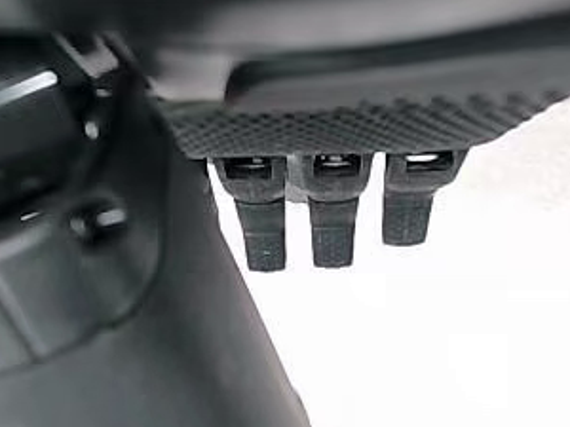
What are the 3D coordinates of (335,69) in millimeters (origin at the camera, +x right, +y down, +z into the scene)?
(5, -14, 60)

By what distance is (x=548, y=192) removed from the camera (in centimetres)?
49.2

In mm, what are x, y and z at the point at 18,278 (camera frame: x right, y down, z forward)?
(-23, 5, 48)

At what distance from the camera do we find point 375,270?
0.544 m

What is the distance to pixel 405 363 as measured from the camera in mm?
510

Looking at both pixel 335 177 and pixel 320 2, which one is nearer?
pixel 320 2

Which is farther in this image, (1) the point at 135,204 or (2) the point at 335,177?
(2) the point at 335,177

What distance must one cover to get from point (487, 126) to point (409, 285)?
45.5 centimetres

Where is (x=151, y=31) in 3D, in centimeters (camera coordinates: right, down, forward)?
(-1.2, -1.5, 5.2)

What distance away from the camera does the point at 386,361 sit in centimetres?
51.9

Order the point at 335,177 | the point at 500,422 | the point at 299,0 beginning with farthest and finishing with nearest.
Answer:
the point at 500,422 > the point at 335,177 > the point at 299,0

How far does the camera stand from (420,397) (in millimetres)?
497

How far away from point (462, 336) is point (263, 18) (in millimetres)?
486

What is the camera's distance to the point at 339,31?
0.054m

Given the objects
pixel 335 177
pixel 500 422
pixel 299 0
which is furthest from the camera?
pixel 500 422

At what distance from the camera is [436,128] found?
9.0cm

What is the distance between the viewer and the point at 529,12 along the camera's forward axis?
0.176ft

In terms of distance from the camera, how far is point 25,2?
0.159 feet

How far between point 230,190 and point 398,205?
2.13 inches

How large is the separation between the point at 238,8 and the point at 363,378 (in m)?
0.510

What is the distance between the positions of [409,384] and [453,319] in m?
0.070

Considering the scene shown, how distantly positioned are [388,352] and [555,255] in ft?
0.528

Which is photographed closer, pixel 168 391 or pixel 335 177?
pixel 168 391
